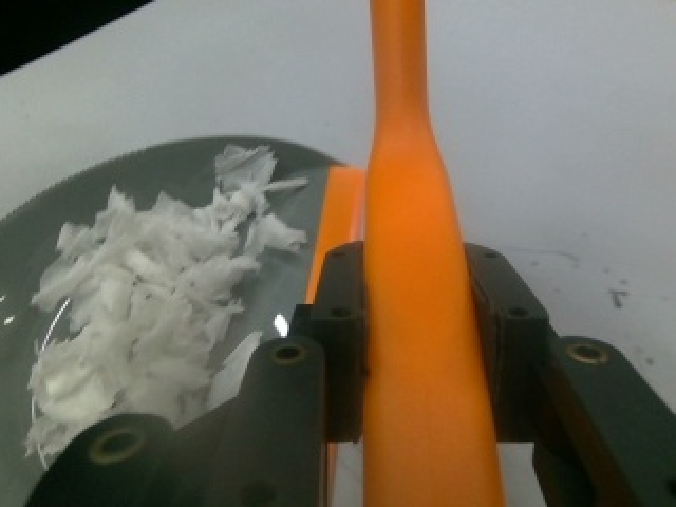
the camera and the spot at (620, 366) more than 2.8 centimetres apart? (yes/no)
Yes

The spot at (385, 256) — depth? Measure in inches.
Approximately 3.9 inches.

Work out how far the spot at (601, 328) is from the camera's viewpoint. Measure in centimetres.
Maybe 15.1 centimetres.

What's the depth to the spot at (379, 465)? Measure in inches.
2.8 inches or so.

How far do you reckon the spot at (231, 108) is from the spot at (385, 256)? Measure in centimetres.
roughly 22.7 centimetres

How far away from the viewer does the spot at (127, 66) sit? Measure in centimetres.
About 36.5 centimetres.

